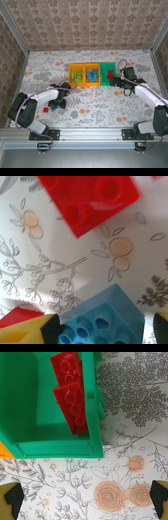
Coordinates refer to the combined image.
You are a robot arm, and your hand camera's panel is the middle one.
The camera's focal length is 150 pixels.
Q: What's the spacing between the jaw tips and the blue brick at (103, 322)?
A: 11 millimetres
